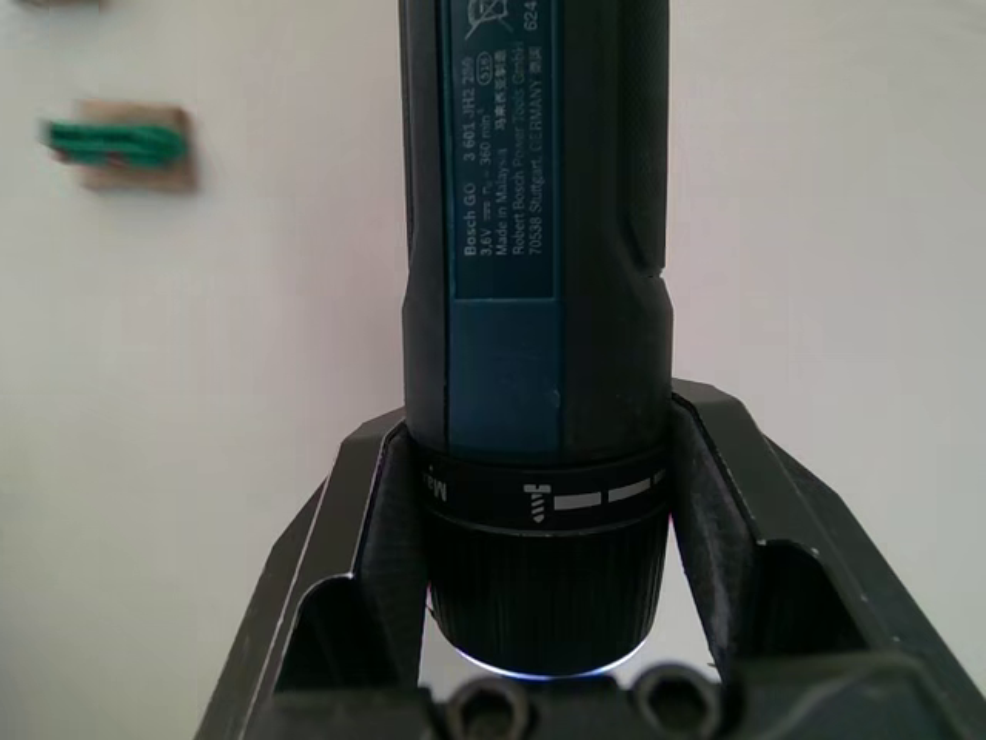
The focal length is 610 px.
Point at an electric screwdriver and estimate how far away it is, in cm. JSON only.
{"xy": [539, 307], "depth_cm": 7.2}
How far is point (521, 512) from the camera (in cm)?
7.7
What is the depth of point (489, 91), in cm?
6.8
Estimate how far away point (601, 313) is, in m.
0.073
